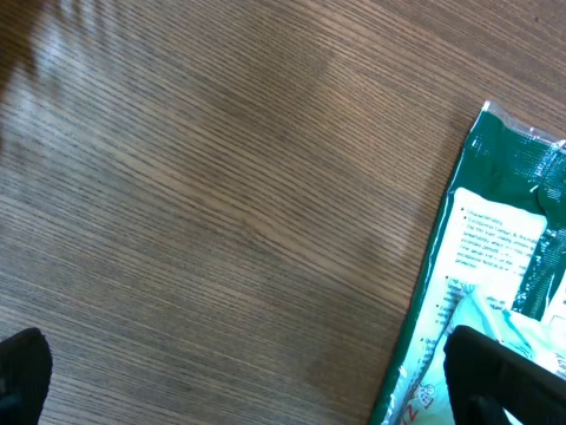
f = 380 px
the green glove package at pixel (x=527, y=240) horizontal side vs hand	right
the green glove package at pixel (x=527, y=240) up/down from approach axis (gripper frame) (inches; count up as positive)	-1.2
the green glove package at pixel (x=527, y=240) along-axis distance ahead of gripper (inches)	4.1
